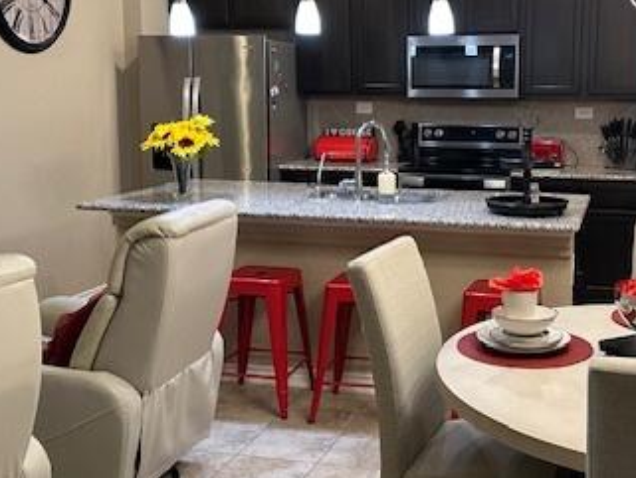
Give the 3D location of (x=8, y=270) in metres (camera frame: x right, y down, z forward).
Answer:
(-0.68, 0.07, 2.01)

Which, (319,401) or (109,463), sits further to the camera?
(319,401)

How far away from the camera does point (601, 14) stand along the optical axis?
4.96m

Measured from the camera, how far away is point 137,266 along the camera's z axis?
260 centimetres

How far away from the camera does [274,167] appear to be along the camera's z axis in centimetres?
548

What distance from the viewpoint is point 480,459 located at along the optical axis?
2.07 metres

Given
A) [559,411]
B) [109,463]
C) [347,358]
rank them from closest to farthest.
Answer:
[559,411] → [109,463] → [347,358]

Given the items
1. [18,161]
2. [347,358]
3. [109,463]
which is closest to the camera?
[109,463]

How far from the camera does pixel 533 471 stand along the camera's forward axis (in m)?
1.99

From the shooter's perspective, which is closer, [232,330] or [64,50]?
[232,330]

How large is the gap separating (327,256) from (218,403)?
31.2 inches

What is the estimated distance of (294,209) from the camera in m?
3.67

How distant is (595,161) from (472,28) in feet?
3.92

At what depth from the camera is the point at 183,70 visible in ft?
17.6

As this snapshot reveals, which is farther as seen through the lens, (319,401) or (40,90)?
(40,90)

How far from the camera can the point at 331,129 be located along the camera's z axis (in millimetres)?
6037

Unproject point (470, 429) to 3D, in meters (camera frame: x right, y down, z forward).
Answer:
(0.41, 0.50, 2.24)

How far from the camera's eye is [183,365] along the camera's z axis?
2979 millimetres

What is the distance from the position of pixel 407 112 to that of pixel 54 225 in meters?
2.37

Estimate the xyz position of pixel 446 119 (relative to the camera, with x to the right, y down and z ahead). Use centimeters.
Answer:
(89, -82, 573)

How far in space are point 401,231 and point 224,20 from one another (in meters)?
2.79

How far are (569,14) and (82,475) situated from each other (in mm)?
3856

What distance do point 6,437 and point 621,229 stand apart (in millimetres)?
3793
